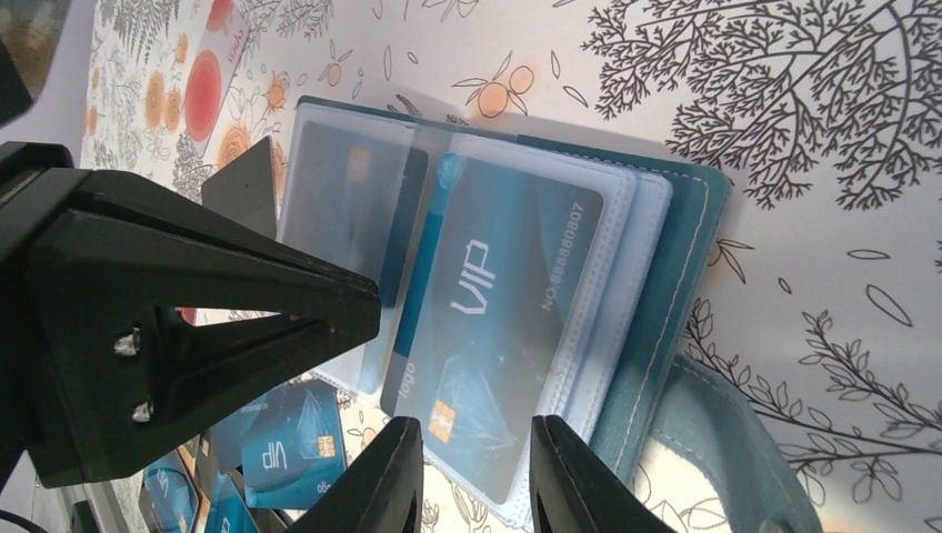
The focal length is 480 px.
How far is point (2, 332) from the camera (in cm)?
8.6
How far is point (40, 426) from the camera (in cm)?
10.6
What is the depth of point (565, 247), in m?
0.12
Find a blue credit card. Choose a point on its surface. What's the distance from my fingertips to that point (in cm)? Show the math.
Where the fingertips would meet: at (482, 440), depth ~ 9.5 cm
Blue credit card: at (511, 222), depth ~ 12.5 cm
Ahead = object depth - fingertip depth = 12.5 - 9.5 = 3.0 cm
Right of the fingertips ~ 0.8 cm
Down from the fingertips ~ -4.6 cm
Distance = sqrt(ahead**2 + right**2 + down**2) = sqrt(3.0**2 + 0.8**2 + (-4.6)**2) = 5.5 cm
